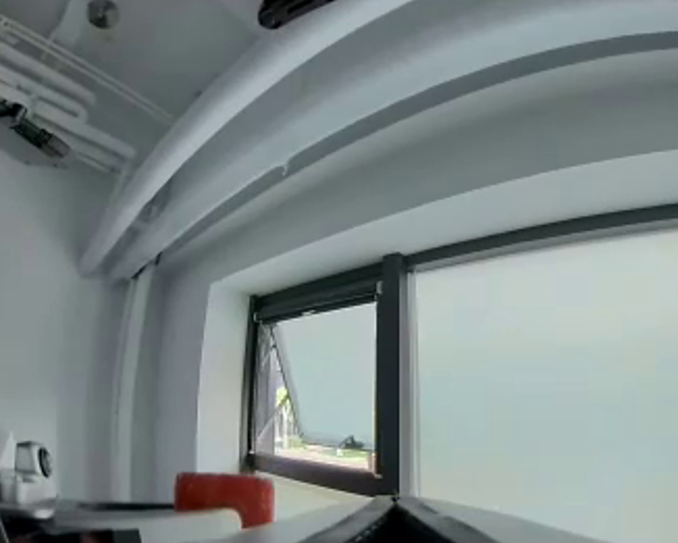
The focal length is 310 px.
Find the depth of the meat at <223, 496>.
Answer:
Estimated at 152 mm.
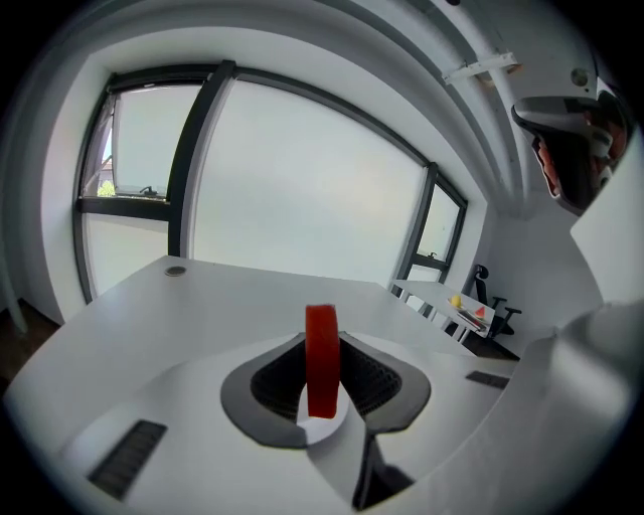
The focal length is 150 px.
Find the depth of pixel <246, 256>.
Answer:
Estimated at 838 mm.
